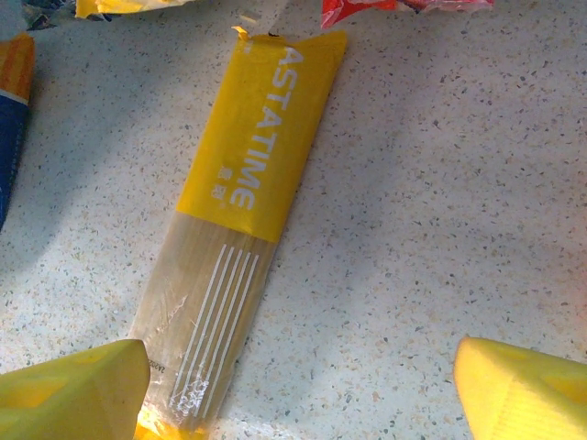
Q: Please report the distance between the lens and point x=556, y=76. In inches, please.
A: 8.7 inches
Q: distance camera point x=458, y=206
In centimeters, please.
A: 22.4 centimeters
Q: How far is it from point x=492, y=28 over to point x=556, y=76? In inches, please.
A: 2.0 inches
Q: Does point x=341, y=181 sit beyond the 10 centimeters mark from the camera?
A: yes
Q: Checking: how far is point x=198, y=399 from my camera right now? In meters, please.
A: 0.225 meters
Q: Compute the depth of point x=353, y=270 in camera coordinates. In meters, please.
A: 0.235 meters
